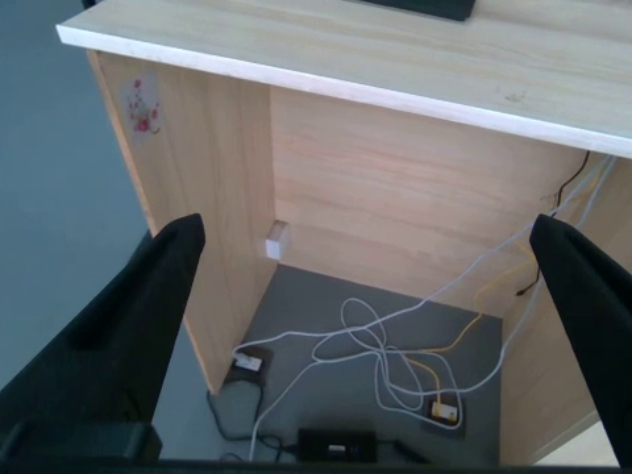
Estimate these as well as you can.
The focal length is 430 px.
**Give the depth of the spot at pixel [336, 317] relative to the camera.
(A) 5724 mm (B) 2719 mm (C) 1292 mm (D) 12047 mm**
C

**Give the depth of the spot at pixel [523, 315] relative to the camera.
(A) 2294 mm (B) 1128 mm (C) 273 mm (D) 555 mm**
B

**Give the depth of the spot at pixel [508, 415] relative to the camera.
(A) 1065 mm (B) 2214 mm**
A

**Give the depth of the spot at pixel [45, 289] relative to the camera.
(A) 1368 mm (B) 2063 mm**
A

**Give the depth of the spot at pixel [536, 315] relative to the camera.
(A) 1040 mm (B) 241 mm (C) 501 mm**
A

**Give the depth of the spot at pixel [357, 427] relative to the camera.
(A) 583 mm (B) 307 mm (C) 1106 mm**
C

